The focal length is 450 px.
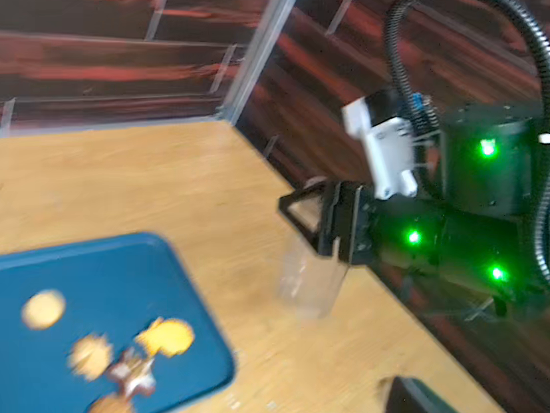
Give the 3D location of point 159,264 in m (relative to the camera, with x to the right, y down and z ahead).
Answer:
(-0.158, 0.072, 0.598)

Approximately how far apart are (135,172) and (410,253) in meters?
0.469

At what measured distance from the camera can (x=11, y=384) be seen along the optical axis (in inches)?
15.66

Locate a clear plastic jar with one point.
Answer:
(310, 284)

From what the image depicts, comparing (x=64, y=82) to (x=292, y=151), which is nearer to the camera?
(x=64, y=82)

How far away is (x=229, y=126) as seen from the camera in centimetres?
97.9

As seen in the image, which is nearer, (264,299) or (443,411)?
(443,411)

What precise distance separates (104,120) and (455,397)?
2.201 ft

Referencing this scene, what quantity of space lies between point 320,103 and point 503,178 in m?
0.586

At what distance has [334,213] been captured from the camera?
40.1 cm

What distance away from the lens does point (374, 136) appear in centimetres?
40.6

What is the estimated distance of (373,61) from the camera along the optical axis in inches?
31.84

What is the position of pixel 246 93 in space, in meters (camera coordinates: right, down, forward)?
(-0.066, -0.233, 0.977)

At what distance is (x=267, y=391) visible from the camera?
0.559 meters

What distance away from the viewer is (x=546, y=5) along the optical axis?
66.5 centimetres

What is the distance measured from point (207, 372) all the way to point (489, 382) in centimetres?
48.9

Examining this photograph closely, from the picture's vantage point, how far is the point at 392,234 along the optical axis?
38.6 centimetres

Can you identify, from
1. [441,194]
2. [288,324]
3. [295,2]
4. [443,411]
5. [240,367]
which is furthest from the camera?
[295,2]
